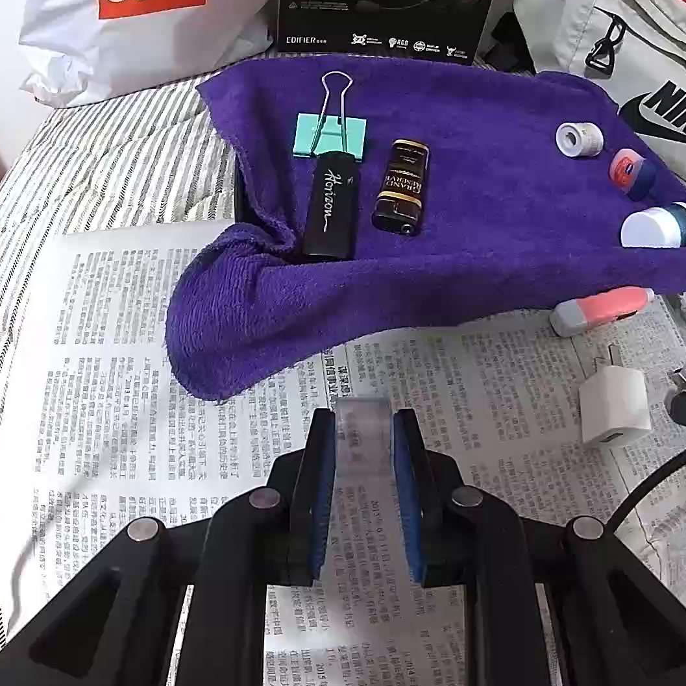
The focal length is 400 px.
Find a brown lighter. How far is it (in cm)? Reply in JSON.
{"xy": [402, 187], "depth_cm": 20.2}
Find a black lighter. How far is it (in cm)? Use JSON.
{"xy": [331, 207], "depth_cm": 18.6}
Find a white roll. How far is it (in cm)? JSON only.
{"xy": [580, 139], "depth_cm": 25.7}
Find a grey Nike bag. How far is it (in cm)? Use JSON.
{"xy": [661, 90], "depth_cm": 26.5}
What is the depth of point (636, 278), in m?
0.185
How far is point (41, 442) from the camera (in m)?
0.118
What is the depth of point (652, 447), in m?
0.151
